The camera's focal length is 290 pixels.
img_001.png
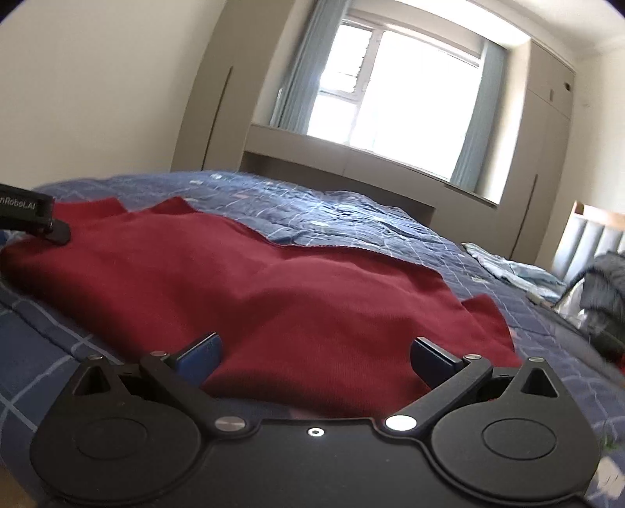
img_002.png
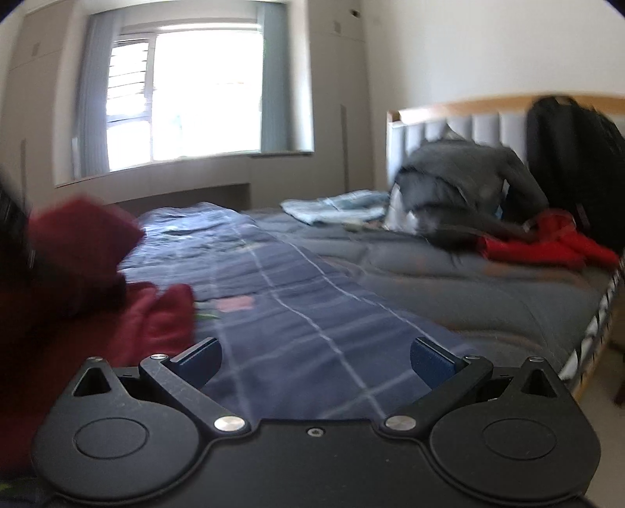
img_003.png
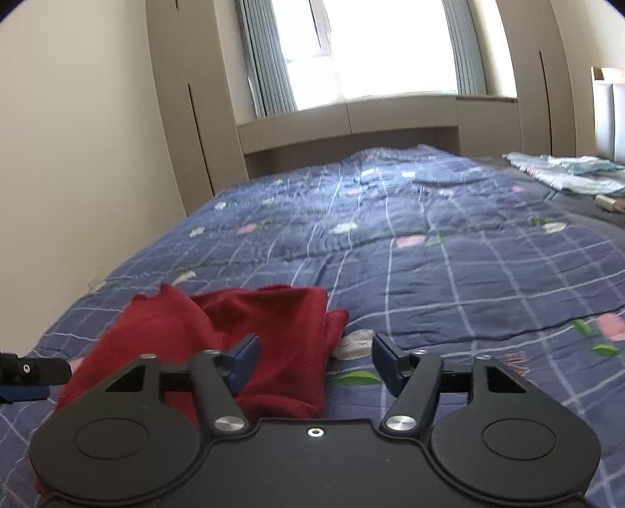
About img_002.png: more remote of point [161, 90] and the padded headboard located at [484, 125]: point [161, 90]
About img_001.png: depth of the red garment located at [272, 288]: 19.0 cm
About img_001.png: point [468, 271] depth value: 57.9 cm
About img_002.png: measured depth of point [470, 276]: 41.8 cm
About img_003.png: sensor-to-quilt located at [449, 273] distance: 29.2 cm
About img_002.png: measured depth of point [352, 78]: 193.5 cm
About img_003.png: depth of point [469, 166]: 74.6 cm
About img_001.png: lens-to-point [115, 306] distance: 13.6 cm
